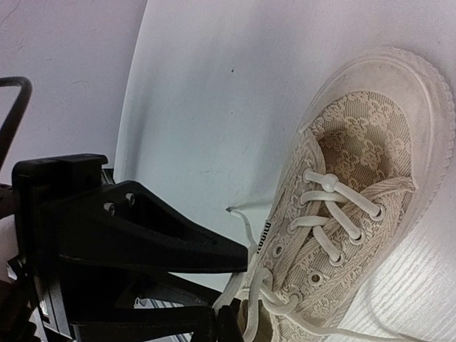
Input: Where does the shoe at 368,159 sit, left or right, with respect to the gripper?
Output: Looks like right.
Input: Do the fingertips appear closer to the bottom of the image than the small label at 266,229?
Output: Yes.
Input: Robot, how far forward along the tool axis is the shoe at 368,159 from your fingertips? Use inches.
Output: Around 2.4 inches to go.
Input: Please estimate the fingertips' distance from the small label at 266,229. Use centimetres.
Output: Distance is 7.9 centimetres.
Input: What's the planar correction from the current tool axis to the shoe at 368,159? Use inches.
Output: You'd move 3.2 inches to the right and 1.6 inches up.
